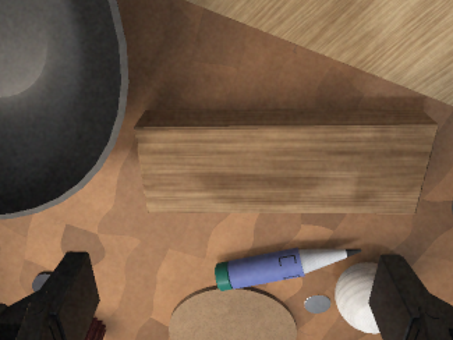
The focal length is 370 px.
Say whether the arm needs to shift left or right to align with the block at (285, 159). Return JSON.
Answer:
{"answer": "right"}
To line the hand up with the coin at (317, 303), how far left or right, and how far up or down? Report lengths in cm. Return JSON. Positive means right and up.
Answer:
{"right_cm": 6, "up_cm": -11}
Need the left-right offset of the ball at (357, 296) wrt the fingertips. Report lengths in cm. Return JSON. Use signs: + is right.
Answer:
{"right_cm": 7}
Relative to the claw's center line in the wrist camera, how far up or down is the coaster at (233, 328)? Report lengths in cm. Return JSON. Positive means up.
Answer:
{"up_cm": -13}
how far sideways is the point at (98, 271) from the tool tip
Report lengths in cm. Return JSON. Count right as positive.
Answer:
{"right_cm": -10}
